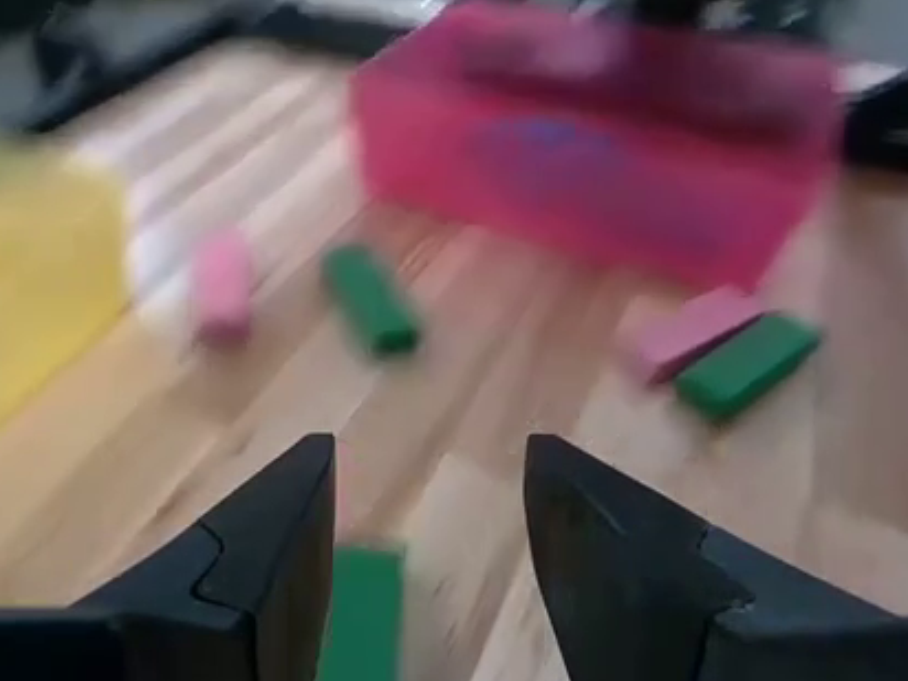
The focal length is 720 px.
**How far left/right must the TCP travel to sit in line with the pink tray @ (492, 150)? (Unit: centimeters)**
5.2cm right

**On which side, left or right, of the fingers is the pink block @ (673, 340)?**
Right

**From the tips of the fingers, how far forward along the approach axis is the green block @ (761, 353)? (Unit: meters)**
0.202m

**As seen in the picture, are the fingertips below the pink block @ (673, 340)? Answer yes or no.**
Yes

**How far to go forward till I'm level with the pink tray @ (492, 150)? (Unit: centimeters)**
29.4cm

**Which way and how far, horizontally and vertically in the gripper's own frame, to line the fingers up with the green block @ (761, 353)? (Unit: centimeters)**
16.3cm right, 5.6cm down

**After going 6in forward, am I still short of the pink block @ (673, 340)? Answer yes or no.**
Yes

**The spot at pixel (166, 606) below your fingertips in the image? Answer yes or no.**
Yes

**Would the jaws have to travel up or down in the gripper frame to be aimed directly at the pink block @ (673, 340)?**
Down

